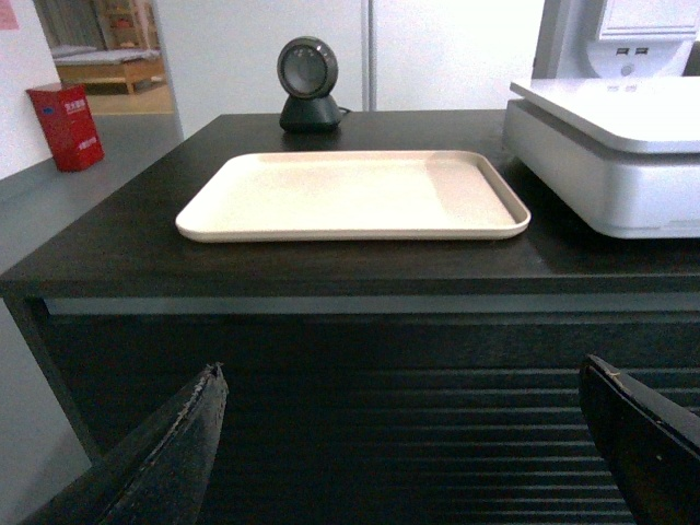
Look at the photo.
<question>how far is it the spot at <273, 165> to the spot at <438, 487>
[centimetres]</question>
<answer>Estimated: 39.9 centimetres.</answer>
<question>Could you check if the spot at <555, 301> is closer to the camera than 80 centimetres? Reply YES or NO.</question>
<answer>YES</answer>
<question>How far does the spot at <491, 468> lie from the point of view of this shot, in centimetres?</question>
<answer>Roughly 39.7 centimetres from the viewpoint.</answer>
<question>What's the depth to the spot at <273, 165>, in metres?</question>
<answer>Estimated at 0.538 metres.</answer>
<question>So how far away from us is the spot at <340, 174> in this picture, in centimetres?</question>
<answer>I'd say 50.3 centimetres.</answer>
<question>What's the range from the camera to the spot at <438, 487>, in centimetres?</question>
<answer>Maybe 40.8 centimetres.</answer>
